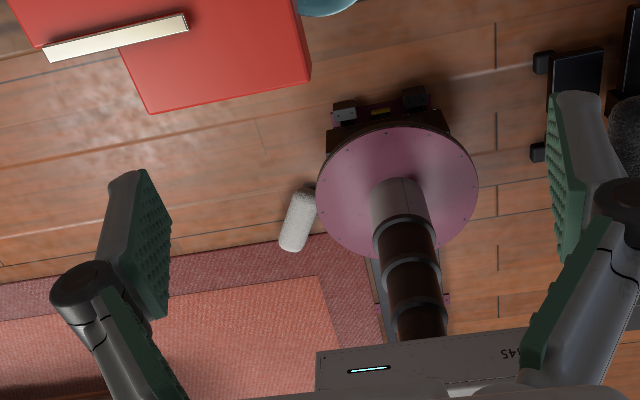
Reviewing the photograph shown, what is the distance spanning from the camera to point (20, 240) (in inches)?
72.44

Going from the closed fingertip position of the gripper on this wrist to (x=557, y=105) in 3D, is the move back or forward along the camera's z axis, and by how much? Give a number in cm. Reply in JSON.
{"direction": "back", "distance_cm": 2.2}

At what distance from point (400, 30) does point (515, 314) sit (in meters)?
1.331

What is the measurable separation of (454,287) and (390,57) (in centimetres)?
101.0

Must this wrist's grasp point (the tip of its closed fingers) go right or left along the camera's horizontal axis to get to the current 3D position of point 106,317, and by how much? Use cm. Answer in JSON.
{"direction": "left", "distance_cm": 5.5}

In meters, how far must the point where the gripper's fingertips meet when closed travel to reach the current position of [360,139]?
1.119

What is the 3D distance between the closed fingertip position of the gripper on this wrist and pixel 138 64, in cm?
49.9

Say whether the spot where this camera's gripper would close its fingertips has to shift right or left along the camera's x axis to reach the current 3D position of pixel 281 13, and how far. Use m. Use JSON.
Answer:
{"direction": "left", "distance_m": 0.051}

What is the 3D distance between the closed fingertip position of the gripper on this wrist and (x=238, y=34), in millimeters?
444

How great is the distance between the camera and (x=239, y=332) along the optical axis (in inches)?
82.50

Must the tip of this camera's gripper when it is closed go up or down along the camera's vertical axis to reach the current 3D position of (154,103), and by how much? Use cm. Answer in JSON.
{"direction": "up", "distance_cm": 11.2}

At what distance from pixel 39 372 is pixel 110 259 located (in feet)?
8.793

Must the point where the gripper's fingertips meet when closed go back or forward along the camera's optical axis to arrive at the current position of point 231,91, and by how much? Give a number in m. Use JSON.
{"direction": "forward", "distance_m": 0.433}

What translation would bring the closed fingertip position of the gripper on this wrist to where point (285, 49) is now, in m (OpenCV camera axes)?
(-0.048, -0.167, 0.401)

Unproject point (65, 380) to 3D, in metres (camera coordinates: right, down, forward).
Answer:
(-1.265, 0.897, 2.335)

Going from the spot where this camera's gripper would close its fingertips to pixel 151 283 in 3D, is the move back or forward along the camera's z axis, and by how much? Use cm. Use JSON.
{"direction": "back", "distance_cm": 2.9}

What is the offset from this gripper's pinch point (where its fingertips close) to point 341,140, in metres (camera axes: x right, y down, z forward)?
(0.056, -0.162, 1.215)

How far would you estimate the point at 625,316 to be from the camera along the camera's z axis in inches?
3.41

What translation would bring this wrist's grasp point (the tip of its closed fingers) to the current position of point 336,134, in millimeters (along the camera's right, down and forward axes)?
(42, -185, 1253)

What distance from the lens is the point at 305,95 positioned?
146.9 centimetres
